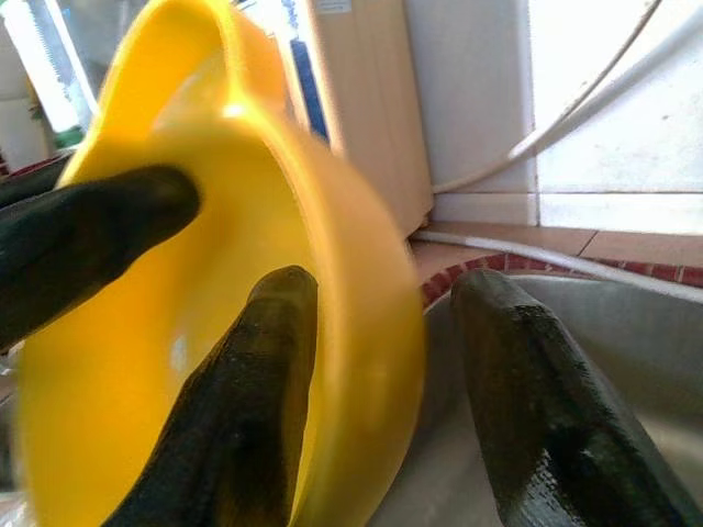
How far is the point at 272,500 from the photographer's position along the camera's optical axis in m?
0.06

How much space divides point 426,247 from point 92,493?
1.239ft

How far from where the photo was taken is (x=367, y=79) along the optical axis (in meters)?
0.40

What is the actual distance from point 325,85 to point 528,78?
7.83 inches

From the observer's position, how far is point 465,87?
0.46 m

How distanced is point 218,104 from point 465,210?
1.409 feet

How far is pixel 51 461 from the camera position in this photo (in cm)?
14.0

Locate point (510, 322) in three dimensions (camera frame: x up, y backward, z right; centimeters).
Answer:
(-1.1, -7.4, 2.7)

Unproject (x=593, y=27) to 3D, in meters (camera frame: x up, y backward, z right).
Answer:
(0.193, -0.366, 0.206)

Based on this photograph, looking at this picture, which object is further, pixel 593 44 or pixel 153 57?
pixel 593 44

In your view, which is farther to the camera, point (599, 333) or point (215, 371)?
point (599, 333)

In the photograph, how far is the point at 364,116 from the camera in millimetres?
396

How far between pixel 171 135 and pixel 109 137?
0.051 ft

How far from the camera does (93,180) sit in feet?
0.39

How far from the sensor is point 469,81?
17.80 inches

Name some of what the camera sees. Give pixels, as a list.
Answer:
- bowl [142, 331]

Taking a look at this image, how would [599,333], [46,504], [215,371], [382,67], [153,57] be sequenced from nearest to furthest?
[215,371], [153,57], [46,504], [599,333], [382,67]

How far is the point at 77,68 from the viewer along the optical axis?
0.46 m
